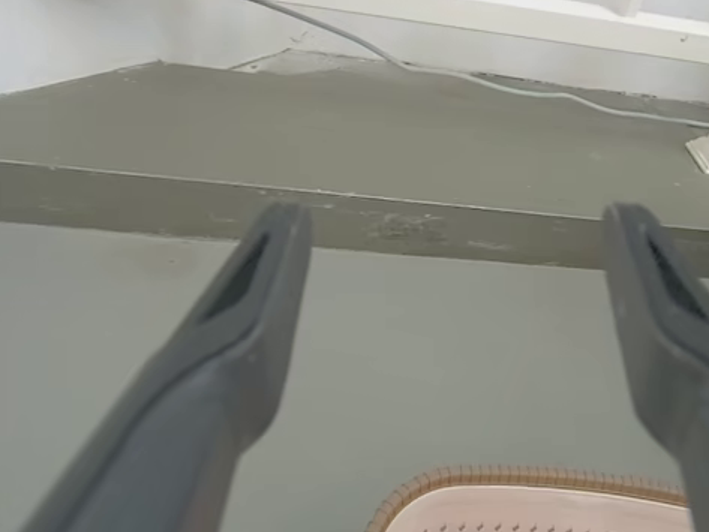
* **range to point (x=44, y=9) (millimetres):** 801
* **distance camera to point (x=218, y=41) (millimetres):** 966
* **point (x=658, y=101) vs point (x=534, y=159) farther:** point (x=658, y=101)
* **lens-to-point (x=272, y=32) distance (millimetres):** 1003
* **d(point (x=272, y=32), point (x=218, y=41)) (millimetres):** 80
